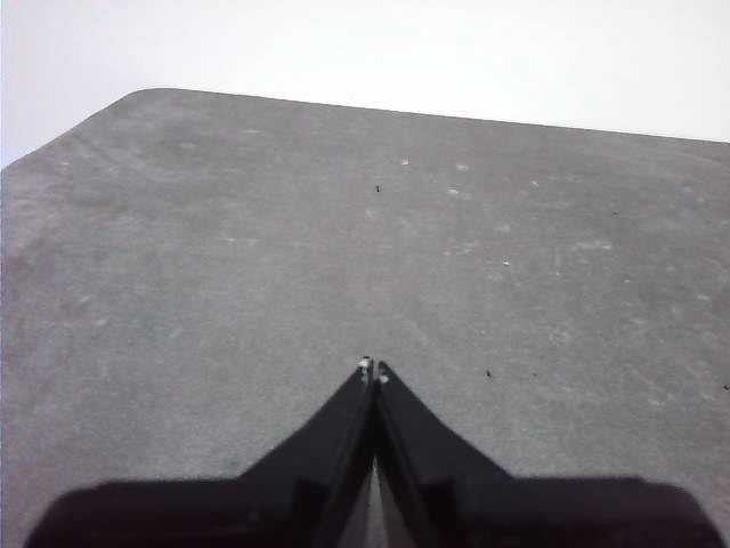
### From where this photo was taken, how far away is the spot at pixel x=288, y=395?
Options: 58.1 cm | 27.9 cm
27.9 cm

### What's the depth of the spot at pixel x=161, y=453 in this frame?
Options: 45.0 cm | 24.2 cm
24.2 cm

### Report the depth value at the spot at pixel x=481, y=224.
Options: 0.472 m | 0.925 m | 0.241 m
0.472 m

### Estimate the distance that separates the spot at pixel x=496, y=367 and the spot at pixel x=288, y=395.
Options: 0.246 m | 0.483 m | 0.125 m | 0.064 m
0.125 m

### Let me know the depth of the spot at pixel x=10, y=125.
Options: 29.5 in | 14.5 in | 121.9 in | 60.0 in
29.5 in

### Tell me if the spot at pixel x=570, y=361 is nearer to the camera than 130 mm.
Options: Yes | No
No

